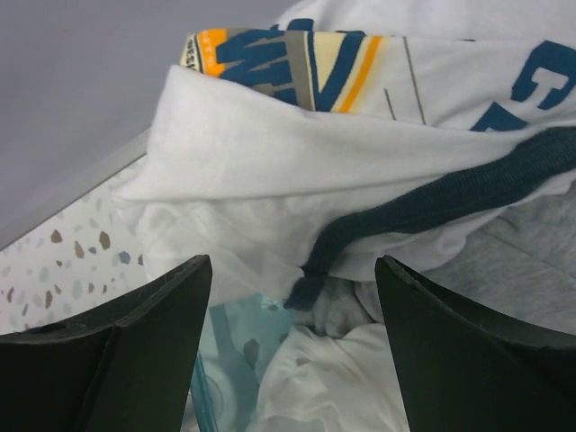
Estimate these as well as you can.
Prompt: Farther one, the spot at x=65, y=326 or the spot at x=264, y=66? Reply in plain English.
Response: Of the two, the spot at x=65, y=326 and the spot at x=264, y=66, the farther is the spot at x=264, y=66.

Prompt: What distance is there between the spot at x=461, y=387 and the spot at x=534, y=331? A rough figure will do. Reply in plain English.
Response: The real-world distance between the spot at x=461, y=387 and the spot at x=534, y=331 is approximately 2 cm.

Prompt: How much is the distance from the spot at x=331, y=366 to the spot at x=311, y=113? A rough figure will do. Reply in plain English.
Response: Going straight from the spot at x=331, y=366 to the spot at x=311, y=113 covers 15 cm.

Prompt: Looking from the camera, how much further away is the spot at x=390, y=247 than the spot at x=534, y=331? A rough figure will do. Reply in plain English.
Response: How much farther the spot at x=390, y=247 is than the spot at x=534, y=331 from the camera: 12 cm.

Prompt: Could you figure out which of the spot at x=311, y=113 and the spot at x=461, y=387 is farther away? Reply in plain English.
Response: Comparing how far the spot at x=311, y=113 and the spot at x=461, y=387 are from the camera, the farther is the spot at x=311, y=113.

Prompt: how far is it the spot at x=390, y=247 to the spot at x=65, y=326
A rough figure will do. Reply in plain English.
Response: The straight-line distance between the spot at x=390, y=247 and the spot at x=65, y=326 is 15 cm.

